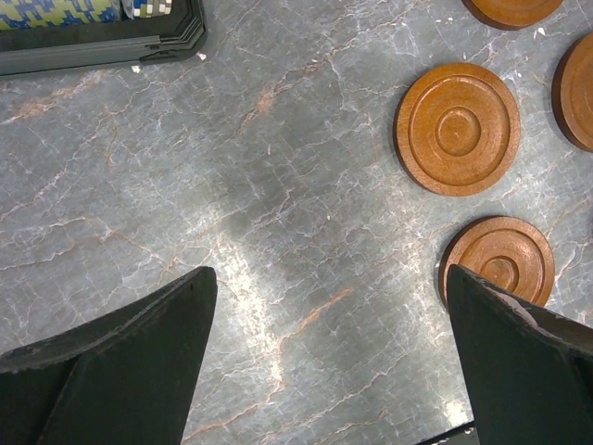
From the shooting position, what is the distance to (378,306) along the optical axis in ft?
1.132

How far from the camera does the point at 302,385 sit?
348 mm

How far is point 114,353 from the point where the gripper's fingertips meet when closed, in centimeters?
8.2

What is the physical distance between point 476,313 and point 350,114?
0.240 metres

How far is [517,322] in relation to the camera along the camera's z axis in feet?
0.287

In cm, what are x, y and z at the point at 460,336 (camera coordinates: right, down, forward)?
(5.4, 3.8, 12.8)

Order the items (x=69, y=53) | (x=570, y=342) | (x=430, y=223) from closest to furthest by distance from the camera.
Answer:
(x=570, y=342), (x=69, y=53), (x=430, y=223)

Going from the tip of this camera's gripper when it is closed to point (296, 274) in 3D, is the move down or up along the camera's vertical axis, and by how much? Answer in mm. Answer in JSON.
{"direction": "down", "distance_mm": 25}

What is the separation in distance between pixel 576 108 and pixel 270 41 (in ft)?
0.886

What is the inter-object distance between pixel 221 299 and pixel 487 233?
9.19 inches

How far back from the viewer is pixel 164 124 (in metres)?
0.313

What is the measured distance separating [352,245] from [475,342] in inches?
8.79

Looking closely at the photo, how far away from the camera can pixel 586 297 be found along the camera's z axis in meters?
0.361

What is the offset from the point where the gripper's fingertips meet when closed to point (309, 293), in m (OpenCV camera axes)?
(-0.001, 0.041, 0.190)

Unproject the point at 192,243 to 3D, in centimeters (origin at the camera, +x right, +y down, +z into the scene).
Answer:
(-8.2, 1.7, 32.6)

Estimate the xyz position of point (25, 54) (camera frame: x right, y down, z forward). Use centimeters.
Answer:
(-15.9, -10.0, 25.2)

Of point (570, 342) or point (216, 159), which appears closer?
point (570, 342)

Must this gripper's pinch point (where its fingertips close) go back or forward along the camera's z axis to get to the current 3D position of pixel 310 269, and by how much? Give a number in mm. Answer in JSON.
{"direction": "forward", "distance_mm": 188}

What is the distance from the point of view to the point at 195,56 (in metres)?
0.309

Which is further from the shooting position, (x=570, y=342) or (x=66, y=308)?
(x=66, y=308)

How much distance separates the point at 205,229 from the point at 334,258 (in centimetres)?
10.8

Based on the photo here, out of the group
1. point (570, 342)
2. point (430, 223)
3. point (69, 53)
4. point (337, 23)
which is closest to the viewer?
point (570, 342)

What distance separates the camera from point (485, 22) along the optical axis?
0.322 meters

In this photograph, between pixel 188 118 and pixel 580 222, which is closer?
pixel 188 118

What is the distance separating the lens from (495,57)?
326 millimetres

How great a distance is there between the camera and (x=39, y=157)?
1.016 ft

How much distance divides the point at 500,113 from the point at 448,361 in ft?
0.739
